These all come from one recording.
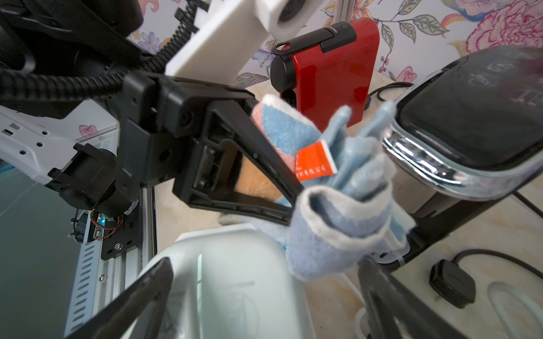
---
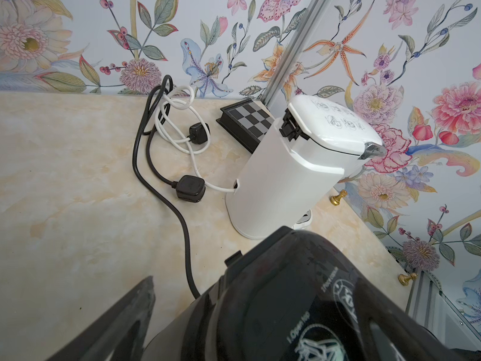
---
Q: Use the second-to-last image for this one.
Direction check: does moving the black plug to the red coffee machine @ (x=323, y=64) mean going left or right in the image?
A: left
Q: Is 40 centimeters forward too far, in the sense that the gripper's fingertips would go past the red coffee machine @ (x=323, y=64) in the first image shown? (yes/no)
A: yes
